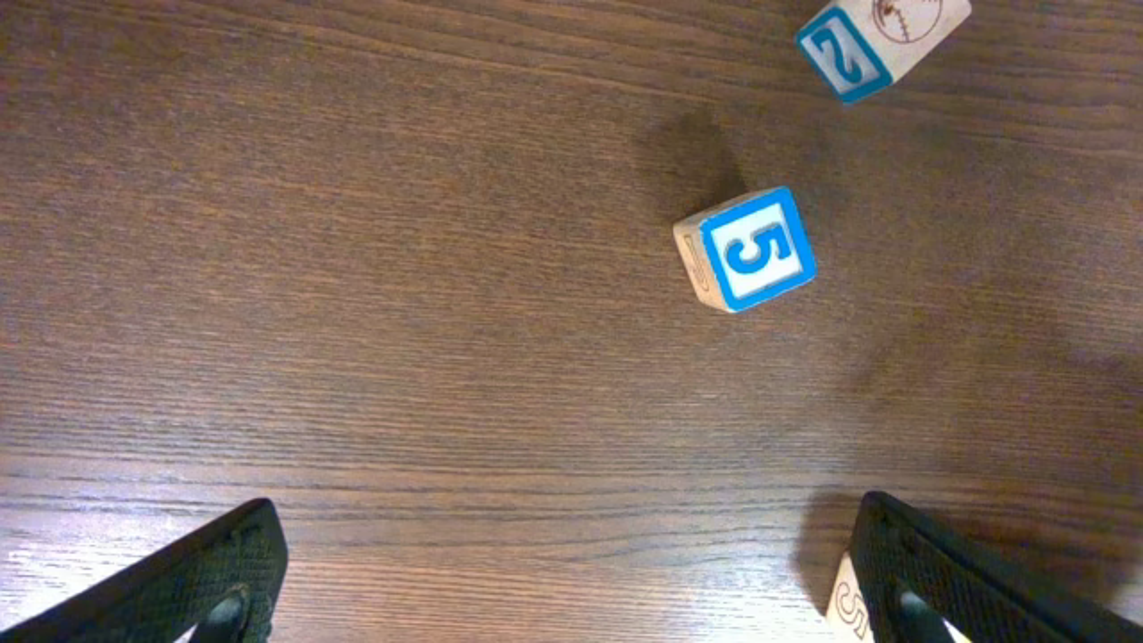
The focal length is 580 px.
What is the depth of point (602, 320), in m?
0.20
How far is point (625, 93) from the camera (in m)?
0.20
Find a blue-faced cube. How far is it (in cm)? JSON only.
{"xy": [743, 242], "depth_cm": 17.4}
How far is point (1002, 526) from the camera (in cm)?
22.9
